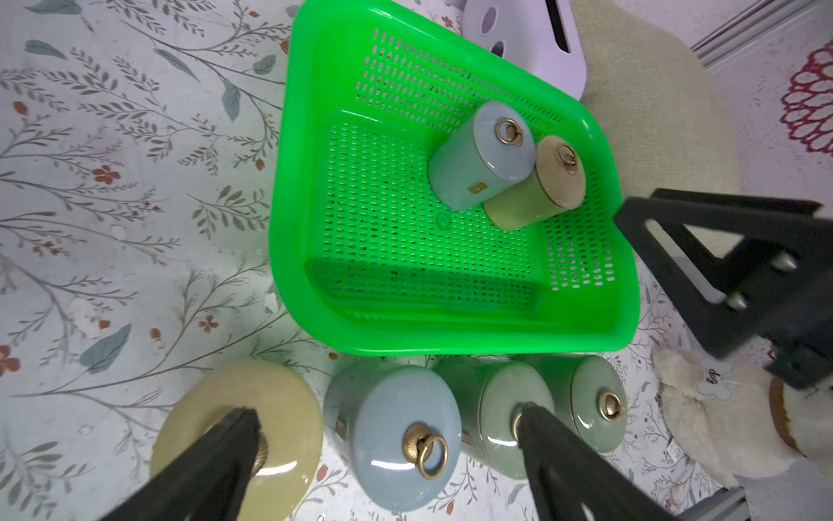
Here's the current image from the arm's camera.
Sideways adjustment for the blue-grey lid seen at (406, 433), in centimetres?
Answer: Probably 0.6 cm right.
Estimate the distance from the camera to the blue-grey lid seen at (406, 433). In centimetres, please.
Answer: Depth: 17.6 cm.
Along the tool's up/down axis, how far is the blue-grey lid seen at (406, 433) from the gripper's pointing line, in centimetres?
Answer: It's 8.0 cm down.
